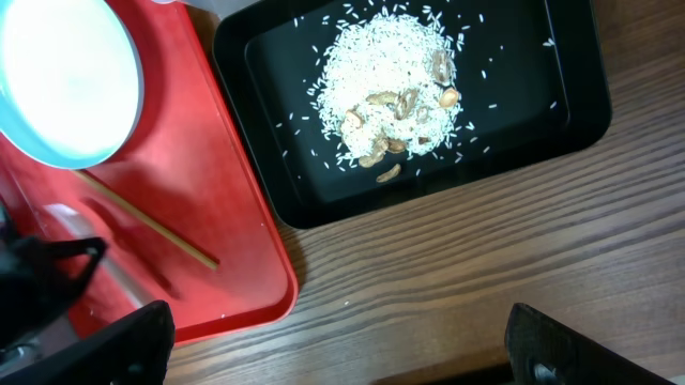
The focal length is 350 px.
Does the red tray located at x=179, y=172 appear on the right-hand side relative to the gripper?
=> no
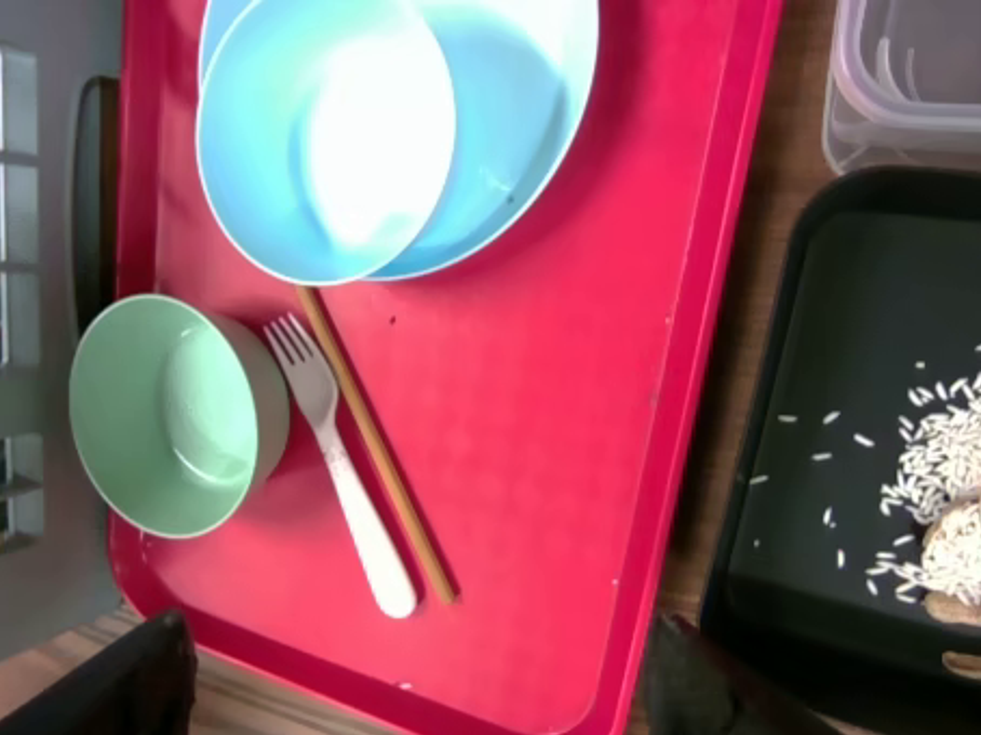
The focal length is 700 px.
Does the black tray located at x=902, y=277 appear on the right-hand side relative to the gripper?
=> yes
